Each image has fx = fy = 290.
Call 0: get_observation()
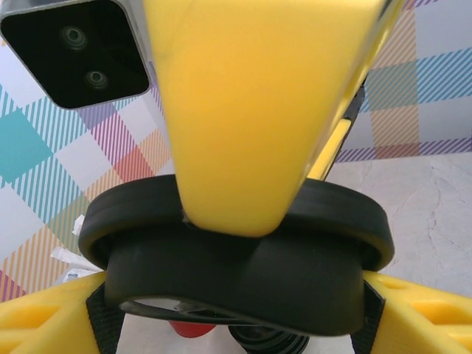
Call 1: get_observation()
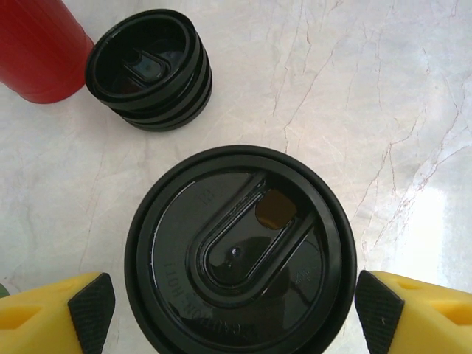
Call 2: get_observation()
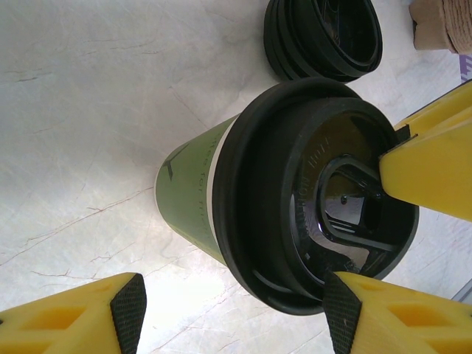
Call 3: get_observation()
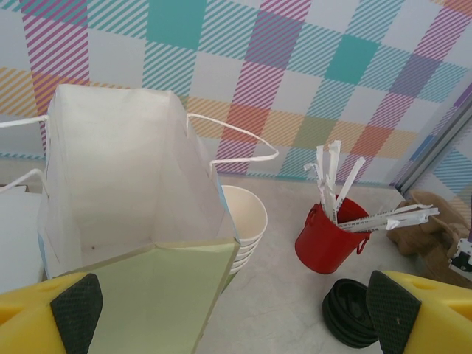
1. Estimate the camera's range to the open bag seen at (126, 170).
36.6 cm
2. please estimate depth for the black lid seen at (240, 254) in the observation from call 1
11.6 cm
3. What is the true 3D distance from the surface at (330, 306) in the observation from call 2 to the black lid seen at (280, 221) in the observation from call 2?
3.3 cm
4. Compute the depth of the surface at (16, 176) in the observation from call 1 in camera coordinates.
26.3 cm
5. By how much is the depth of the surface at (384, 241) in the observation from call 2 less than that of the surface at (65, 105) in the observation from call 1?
16.8 cm
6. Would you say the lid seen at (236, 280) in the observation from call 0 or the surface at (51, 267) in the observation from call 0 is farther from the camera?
The surface at (51, 267) in the observation from call 0
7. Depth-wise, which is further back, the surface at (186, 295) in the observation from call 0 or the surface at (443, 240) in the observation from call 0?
The surface at (443, 240) in the observation from call 0
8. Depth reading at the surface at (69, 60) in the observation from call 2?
16.3 cm
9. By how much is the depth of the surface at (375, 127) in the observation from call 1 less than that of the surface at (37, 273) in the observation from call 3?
9.9 cm
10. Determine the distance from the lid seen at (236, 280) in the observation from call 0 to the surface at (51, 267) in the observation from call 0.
54.8 cm
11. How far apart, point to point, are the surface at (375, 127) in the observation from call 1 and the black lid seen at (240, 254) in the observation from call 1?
18.3 cm
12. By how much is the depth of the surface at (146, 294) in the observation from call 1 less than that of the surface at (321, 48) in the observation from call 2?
8.2 cm
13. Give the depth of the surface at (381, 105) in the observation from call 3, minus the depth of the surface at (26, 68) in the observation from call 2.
52.1 cm
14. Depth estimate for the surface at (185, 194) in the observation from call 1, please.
12.3 cm
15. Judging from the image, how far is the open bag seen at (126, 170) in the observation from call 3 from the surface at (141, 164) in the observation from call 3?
1.9 cm
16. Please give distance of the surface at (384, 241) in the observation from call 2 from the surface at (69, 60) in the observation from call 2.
18.4 cm
